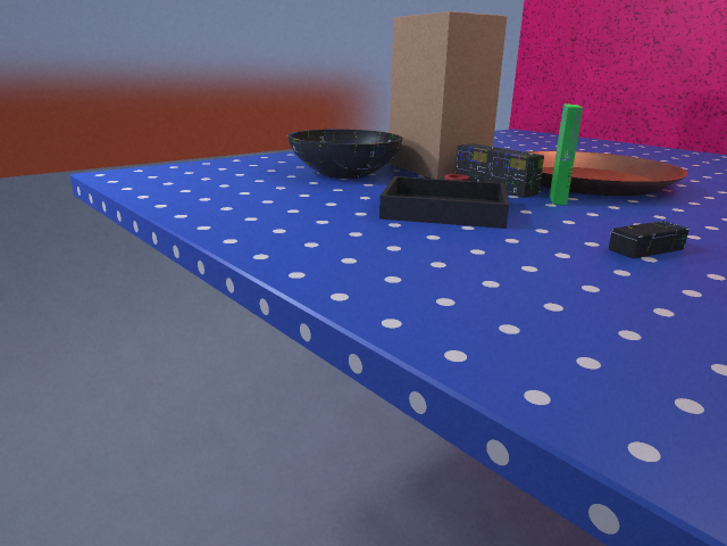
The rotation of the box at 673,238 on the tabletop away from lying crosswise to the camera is 26 deg.
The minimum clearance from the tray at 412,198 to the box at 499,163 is 5 cm.
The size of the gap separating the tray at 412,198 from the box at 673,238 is 9 cm.
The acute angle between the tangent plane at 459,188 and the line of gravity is 0 deg.
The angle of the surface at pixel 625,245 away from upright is 0 deg.
